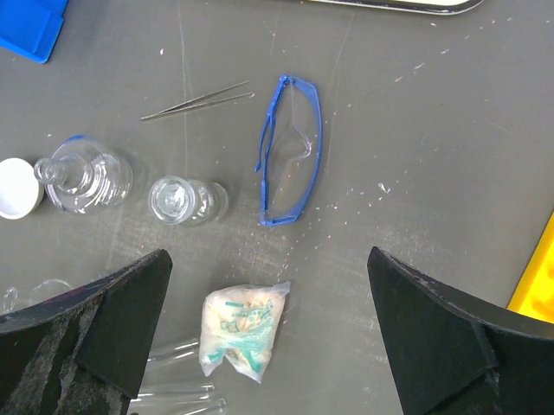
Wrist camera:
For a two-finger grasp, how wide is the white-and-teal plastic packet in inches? 2.8 in.
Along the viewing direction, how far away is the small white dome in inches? 14.4 in.
